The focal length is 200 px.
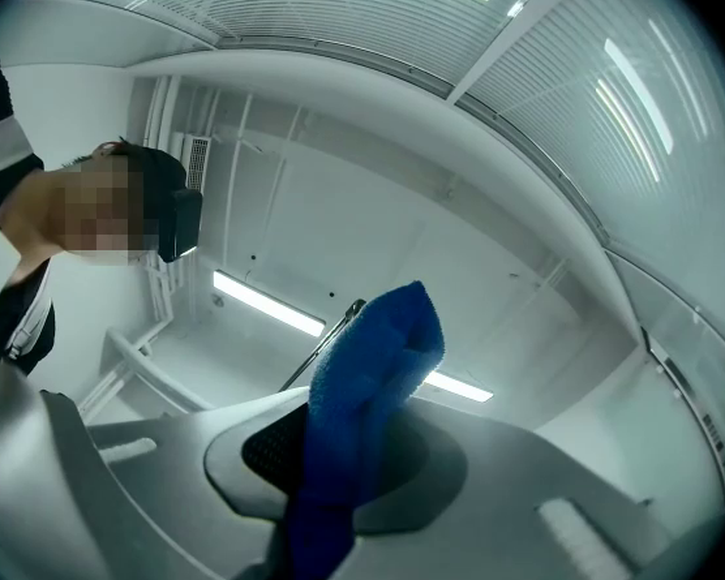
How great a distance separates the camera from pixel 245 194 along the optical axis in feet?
4.995

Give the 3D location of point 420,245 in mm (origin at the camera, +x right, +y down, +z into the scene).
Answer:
(491, -372, 1619)

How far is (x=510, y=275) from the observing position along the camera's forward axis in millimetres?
1621

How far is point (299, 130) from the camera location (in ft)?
4.123

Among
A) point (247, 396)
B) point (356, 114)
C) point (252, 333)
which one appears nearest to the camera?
point (356, 114)

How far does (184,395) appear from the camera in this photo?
3.973 feet

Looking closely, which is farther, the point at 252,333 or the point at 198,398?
the point at 252,333

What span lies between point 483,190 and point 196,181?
7.414 ft

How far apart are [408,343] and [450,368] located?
2541 mm

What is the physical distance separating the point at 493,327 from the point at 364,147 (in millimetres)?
2088

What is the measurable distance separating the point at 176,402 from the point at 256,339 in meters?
1.169

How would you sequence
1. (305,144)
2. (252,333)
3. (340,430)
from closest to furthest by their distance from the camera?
(340,430) < (305,144) < (252,333)

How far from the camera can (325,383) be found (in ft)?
0.267

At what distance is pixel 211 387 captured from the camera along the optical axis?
154.4 centimetres

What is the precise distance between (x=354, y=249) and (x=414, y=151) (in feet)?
3.014

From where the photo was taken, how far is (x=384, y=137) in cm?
125.6

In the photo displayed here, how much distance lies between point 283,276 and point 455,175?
70.41 inches

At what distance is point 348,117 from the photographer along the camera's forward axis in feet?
3.817

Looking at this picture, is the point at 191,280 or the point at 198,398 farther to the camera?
the point at 191,280

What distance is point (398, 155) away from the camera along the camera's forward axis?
4.314 feet

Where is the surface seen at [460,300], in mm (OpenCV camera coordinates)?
(943, 97, 1799)

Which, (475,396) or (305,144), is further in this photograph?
(475,396)

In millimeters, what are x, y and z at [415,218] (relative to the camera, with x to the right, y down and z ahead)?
(429, -574, 1519)
